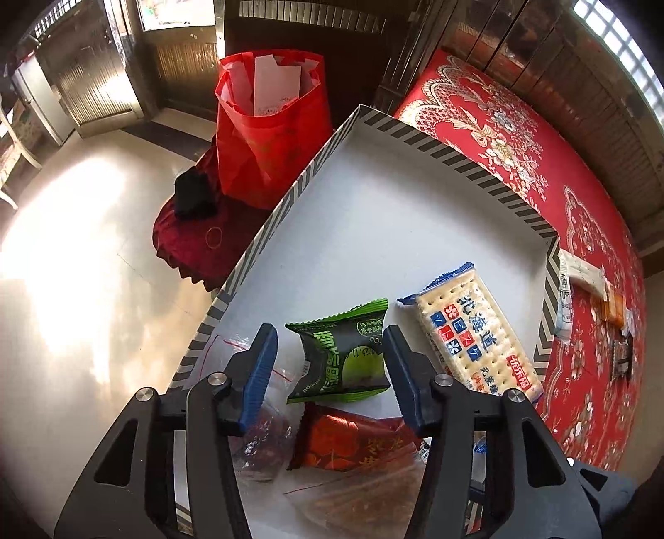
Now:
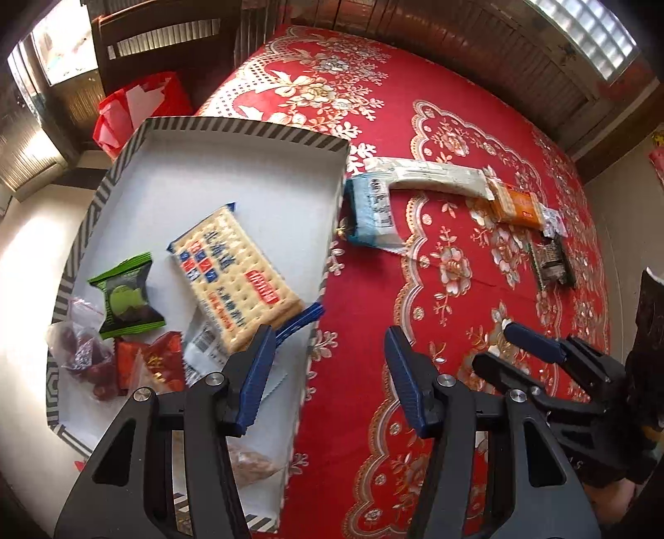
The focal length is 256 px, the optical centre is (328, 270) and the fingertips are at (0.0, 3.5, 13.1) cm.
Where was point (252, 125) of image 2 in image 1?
[486, 178]
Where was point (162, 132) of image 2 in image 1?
[374, 134]
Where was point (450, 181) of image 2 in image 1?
[591, 282]
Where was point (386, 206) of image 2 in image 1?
[569, 304]
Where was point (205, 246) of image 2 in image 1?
[462, 315]
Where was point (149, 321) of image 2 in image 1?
[370, 389]
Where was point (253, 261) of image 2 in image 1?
[510, 344]
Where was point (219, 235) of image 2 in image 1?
[477, 305]
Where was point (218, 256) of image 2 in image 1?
[480, 332]
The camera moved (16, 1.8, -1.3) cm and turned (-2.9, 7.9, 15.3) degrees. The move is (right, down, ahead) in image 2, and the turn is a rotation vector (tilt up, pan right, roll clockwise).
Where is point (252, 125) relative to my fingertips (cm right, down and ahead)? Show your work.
Same point in image 1: (486, 178)
Lens distortion: too large to triangulate
Depth by eye ~ 20.5 cm
Right of the camera ~ -7.1 cm
Down from the camera ~ -13.6 cm
Offset = (right, down, depth) - fingertips = (-7.1, -13.6, 20.5) - (0.0, 3.5, 13.1) = (-7.1, -17.1, 7.4) cm
Is that point where the fingertips would close? no
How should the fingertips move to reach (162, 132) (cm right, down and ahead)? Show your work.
Same point in image 1: (374, 134)
Lens distortion: too large to triangulate
Depth by eye ~ 20.4 cm
Right of the camera ~ -18.0 cm
Down from the camera ~ -14.9 cm
Offset = (right, down, depth) - fingertips = (-18.0, -14.9, 20.4) - (0.0, 3.5, 13.1) = (-18.0, -18.4, 7.3) cm
Is that point where the fingertips would close? no
